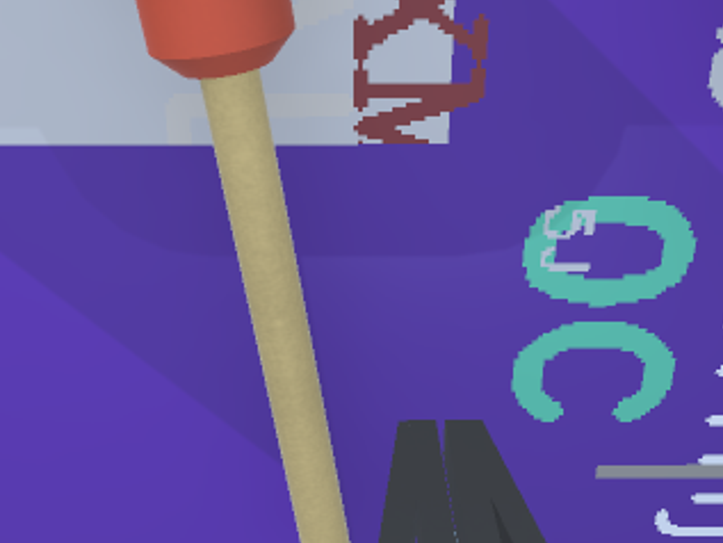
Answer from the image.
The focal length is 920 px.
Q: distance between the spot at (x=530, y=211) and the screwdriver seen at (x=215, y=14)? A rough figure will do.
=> 5 centimeters
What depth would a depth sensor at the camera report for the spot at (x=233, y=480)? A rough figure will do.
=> 14 centimeters
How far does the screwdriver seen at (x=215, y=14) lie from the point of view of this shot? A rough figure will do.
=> 9 centimeters
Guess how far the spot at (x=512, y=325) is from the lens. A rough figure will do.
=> 13 centimeters
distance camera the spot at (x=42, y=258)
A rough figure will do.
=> 12 centimeters
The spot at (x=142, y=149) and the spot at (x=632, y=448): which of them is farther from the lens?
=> The spot at (x=632, y=448)
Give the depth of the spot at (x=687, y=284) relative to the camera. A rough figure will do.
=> 12 centimeters
